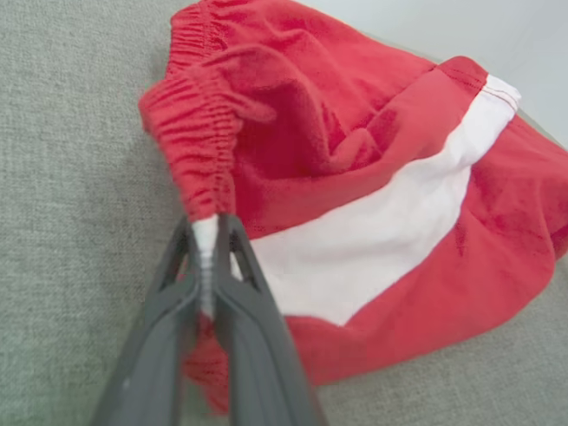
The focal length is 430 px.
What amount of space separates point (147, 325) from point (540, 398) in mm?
197

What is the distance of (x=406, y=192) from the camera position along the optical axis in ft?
0.599

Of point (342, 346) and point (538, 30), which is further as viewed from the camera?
point (538, 30)

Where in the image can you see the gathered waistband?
(196, 136)

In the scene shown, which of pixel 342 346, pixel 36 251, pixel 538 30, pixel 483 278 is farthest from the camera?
pixel 538 30

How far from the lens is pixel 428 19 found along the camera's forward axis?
730 mm

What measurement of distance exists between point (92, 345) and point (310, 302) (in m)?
0.067

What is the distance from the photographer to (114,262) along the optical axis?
0.119 meters

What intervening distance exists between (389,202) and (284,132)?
0.172 ft

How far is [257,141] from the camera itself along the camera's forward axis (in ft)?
0.483

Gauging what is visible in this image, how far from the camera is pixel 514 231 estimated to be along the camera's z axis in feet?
0.714

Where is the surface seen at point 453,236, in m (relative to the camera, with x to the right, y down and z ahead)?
(0.070, 0.010, 0.197)

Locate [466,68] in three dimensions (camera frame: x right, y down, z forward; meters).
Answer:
(0.108, -0.087, 0.273)

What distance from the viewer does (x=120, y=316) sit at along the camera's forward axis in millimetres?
112

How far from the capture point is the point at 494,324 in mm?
191

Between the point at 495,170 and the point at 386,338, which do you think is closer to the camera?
the point at 386,338

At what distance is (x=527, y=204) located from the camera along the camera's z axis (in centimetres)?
21.8

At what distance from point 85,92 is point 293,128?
8.1cm
